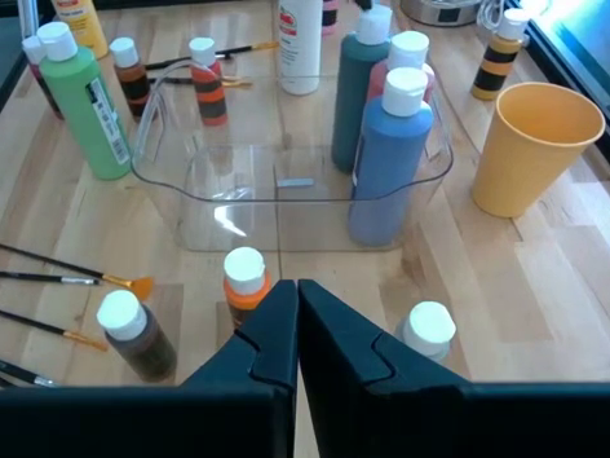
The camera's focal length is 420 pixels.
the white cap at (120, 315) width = 3.2cm
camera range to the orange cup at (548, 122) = 37.2cm
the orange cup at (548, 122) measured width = 7.7cm
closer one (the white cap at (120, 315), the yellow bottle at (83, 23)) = the white cap
